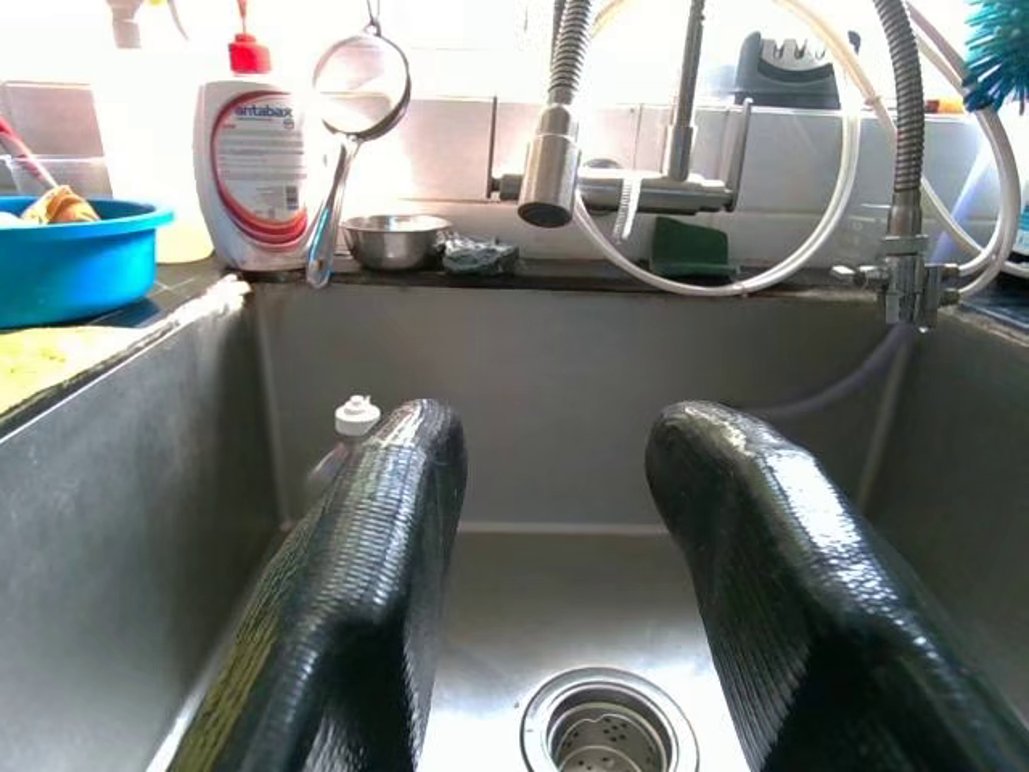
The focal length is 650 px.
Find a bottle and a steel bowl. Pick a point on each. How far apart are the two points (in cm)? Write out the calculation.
Bottle: at (254, 137), depth: about 44.7 cm
Steel bowl: at (383, 242), depth: about 47.9 cm
Offset across the image: about 10.7 cm
Depth offset = 47.9 - 44.7 = 3.2 cm
Straight-line distance = sqrt(offset across the image^2 + depth offset^2) = sqrt(10.7^2 + 3.2^2) = 11.2 cm
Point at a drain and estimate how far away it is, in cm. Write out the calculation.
Location: (595, 719)
Opposite edges: (523, 720), (687, 720)
Size in pixels = 687 - 523 = 164 px
Physical size: about 10.5 cm
Distance = focal length * physical size / size in pixels = 650 * 10.5 / 164 = 41.6 cm
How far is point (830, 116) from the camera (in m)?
0.508
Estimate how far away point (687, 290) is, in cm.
47.9
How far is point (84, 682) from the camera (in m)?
0.292
